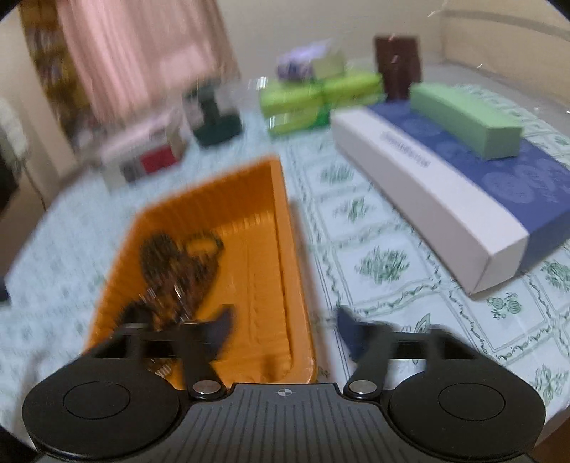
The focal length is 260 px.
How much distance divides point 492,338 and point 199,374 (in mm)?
211

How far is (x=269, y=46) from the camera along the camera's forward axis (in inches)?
41.07

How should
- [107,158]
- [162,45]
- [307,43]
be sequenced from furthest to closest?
1. [162,45]
2. [307,43]
3. [107,158]

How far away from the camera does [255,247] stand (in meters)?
0.290

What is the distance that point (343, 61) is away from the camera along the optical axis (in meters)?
0.471

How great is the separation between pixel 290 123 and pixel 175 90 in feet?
5.887

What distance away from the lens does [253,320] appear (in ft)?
0.738

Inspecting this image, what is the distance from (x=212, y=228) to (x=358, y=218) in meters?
0.181

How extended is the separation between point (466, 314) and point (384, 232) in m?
0.121

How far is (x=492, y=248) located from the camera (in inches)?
5.99

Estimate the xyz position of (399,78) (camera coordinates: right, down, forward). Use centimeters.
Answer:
(24.9, -36.4, 45.5)

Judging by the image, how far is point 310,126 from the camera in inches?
19.49

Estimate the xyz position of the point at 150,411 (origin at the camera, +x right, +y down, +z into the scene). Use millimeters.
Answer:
(-29, 35, 44)

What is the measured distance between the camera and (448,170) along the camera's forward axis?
0.227 meters

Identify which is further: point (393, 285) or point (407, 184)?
point (407, 184)

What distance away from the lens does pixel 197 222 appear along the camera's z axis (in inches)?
12.95

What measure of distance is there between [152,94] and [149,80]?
0.127 meters

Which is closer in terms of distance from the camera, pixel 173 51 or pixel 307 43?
pixel 307 43

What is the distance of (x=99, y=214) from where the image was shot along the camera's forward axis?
0.515 meters

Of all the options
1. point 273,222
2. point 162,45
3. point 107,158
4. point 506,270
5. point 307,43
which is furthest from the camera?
point 162,45

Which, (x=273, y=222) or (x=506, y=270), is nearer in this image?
(x=506, y=270)

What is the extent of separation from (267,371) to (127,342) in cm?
13.5

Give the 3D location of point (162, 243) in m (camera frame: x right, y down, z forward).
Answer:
(-0.158, -0.004, 0.321)
